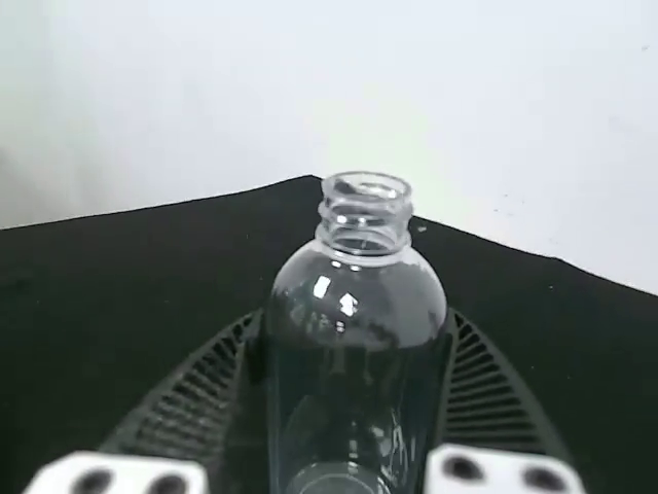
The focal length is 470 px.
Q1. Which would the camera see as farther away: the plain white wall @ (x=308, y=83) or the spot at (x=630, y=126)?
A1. It's the plain white wall @ (x=308, y=83).

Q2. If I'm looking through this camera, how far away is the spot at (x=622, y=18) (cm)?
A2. 33.4 cm, roughly.

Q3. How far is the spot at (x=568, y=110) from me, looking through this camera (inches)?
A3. I'd estimate 14.7 in.

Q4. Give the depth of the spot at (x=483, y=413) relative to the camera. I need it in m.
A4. It's about 0.090 m away.

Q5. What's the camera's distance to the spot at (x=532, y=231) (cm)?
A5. About 42.0 cm from the camera.

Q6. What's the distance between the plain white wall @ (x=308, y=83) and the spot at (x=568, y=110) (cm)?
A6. My estimate is 27.2 cm.

